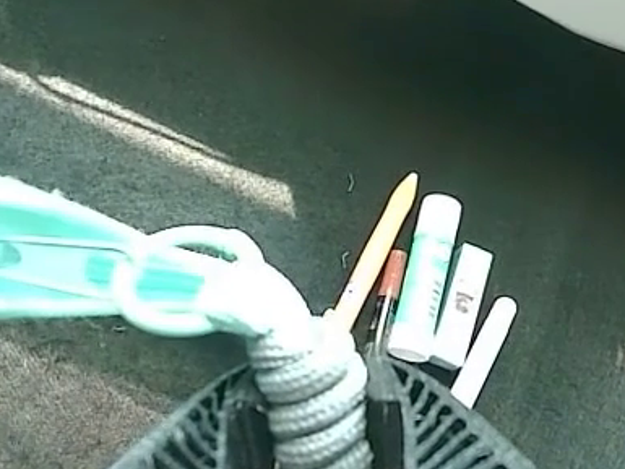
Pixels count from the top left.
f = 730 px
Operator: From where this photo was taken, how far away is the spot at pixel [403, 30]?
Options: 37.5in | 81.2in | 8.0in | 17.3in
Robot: 17.3in
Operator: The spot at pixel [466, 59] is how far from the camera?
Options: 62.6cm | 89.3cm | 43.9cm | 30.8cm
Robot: 43.9cm
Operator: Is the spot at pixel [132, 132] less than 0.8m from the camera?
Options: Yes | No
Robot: Yes
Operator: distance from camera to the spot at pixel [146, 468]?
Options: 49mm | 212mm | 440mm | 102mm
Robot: 102mm
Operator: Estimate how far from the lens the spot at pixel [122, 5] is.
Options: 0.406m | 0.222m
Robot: 0.406m
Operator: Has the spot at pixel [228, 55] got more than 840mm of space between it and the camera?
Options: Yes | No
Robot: No
